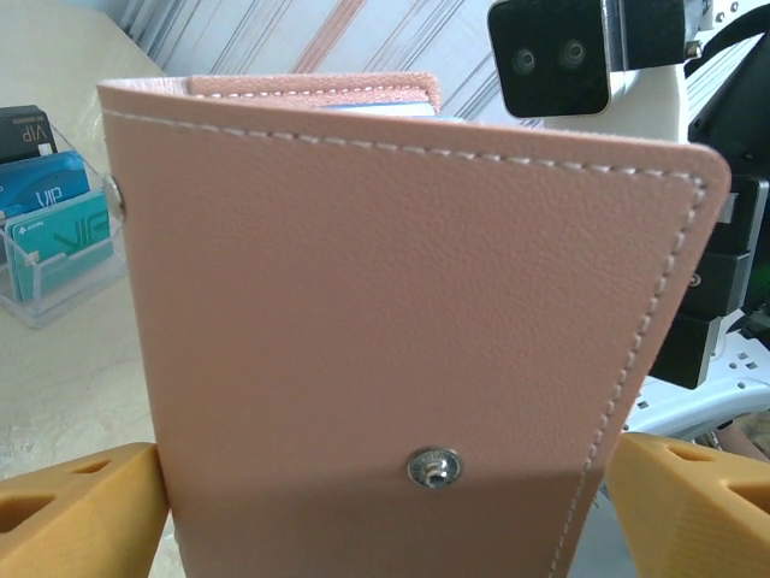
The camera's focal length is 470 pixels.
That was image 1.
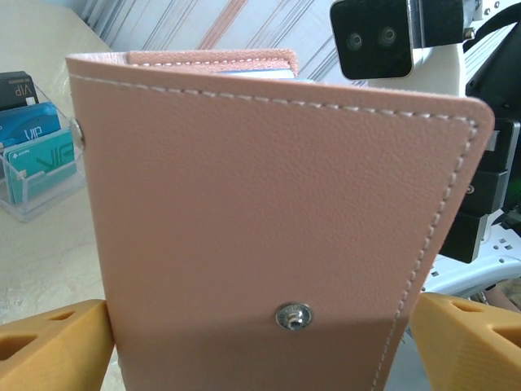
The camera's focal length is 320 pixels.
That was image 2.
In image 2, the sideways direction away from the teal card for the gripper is right.
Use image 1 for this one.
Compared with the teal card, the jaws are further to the right in the image.
